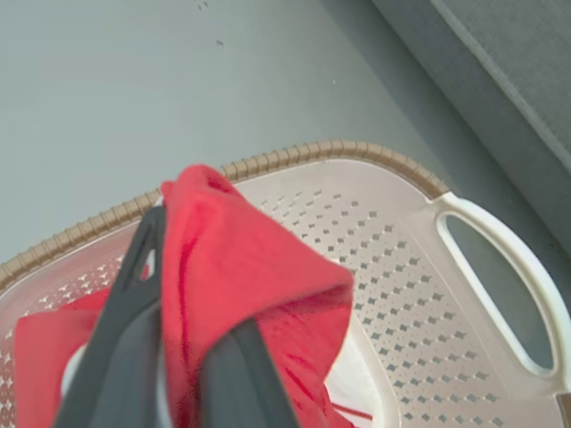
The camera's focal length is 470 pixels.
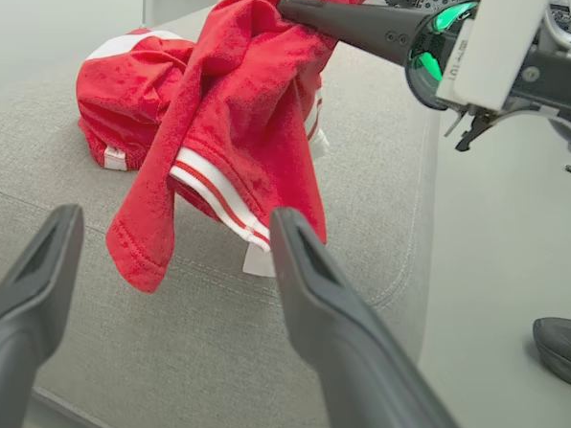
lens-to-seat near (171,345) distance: 0.361 m.
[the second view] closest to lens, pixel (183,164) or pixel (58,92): Pixel (183,164).
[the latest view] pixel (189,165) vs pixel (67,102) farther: Pixel (67,102).
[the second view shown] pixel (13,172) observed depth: 0.392 m.
